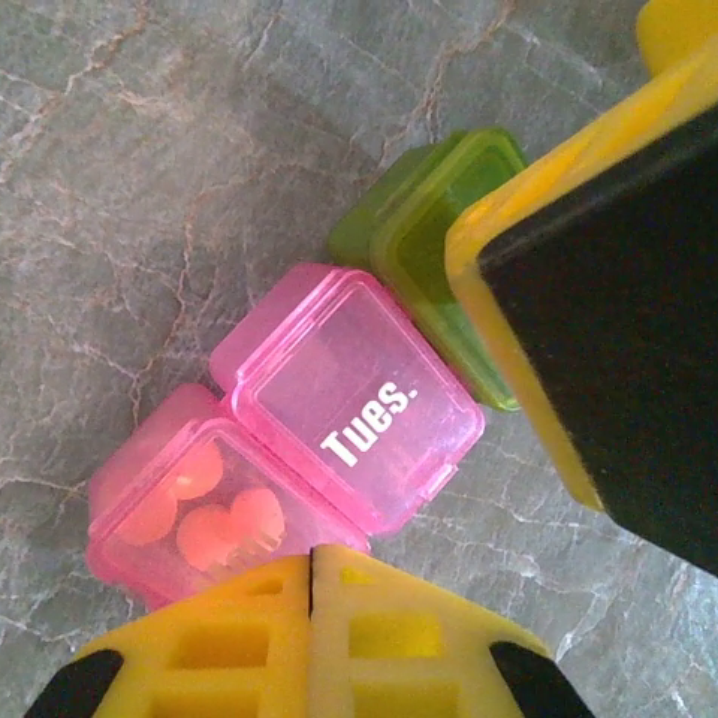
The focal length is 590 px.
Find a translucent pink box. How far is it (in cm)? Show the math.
Position in the image: (343, 422)
Edge pixels: (145, 600), (414, 330)
Size in the image = √((414 − 145)² + (600 − 330)²) = 381 px
True size ≈ 5.7 cm
Depth = focal length × true size / size in the image = 590 × 5.7 / 381 = 8.8 cm
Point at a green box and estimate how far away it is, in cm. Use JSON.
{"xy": [389, 235], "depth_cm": 8.6}
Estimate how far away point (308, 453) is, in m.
0.089
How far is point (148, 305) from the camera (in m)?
0.103
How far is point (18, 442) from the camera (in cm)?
10.0
